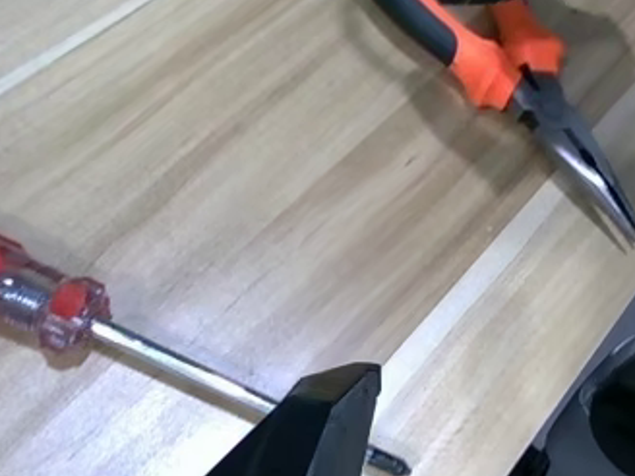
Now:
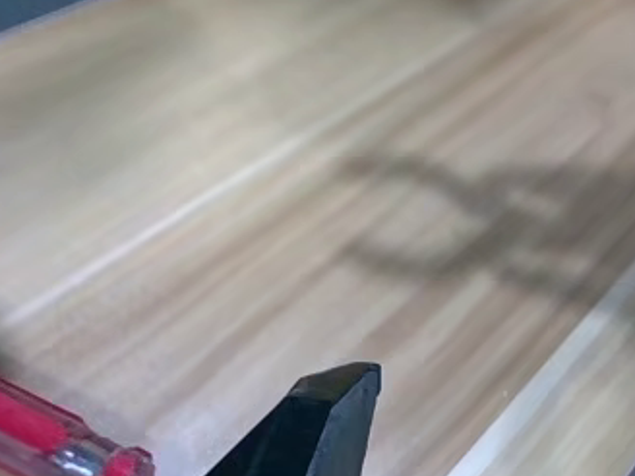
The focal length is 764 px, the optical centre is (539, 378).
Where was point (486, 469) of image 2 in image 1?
[470, 308]
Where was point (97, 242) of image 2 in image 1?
[20, 46]
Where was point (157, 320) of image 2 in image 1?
[99, 138]
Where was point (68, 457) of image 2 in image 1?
[8, 286]
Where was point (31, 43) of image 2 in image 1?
out of view
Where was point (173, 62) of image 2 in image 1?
out of view
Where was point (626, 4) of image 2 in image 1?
out of view
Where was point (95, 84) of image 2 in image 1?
out of view
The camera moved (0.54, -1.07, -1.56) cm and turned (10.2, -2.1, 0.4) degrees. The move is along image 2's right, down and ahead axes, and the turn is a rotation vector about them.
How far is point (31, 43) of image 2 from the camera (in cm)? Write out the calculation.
In image 1: out of view, so can't triangulate
Depth by eye ≈ 29.8 cm
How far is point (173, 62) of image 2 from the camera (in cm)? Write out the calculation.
In image 1: out of view, so can't triangulate
Depth by eye ≈ 33.4 cm
